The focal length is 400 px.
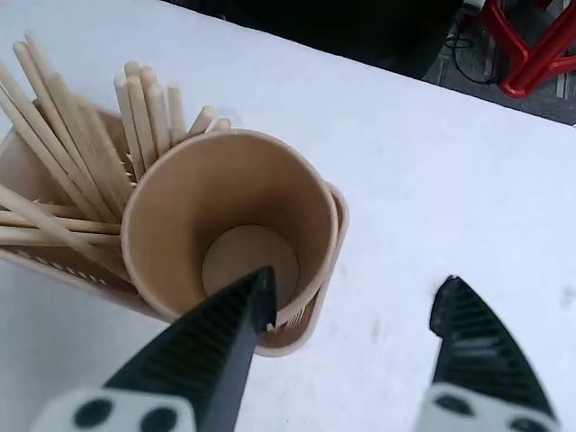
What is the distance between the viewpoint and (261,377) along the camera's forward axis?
0.293 m

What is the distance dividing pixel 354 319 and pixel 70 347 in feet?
0.678

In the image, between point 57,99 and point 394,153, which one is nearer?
point 57,99

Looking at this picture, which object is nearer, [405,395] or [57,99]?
[57,99]

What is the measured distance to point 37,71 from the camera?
6.52 inches

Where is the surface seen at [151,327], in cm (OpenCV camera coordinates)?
(-10.5, 8.1, 29.8)

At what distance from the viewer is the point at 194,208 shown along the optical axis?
19.5cm

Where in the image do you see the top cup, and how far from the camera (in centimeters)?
(229, 225), 23.3 centimeters

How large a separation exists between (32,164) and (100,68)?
20.0 centimetres

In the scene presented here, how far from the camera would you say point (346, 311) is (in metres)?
0.310

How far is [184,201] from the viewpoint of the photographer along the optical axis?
182mm

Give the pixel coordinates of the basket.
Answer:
[338, 221]

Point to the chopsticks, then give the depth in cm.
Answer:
[72,153], 18.2 cm

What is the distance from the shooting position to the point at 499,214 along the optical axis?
340 millimetres

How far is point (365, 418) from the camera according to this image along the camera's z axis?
0.953ft

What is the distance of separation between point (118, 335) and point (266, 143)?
0.211 metres

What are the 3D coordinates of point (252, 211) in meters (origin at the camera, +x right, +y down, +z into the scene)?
(-0.024, -0.002, 0.222)

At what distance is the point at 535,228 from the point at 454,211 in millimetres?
68

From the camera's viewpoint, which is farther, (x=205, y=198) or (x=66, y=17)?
(x=66, y=17)

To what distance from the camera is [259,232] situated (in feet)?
0.787
